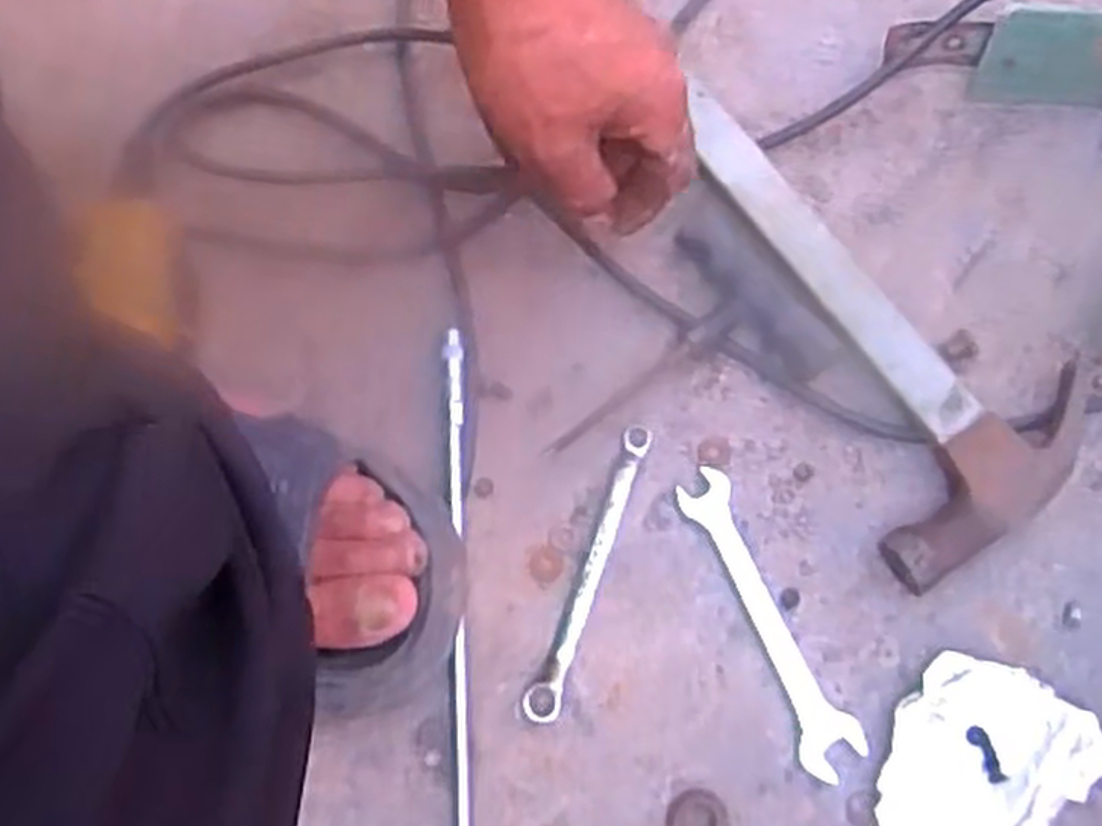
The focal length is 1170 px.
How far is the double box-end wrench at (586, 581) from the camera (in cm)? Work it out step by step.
Opposite edges: (634, 426), (534, 725)
Actual size parallel to the image plane ≈ 14.1 cm
Size in the image = √((634 - 534)² + (725 - 426)²) = 315 px
Distance = focal length × actual size / size in the image = 1170 × 14.1 / 315 = 52.4 cm
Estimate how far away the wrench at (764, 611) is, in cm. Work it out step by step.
Opposite edges: (685, 488), (835, 787)
Actual size parallel to the image plane ≈ 14.7 cm
Size in the image = √((835 - 685)² + (787 - 488)²) = 335 px
Distance = focal length × actual size / size in the image = 1170 × 14.7 / 335 = 51.3 cm
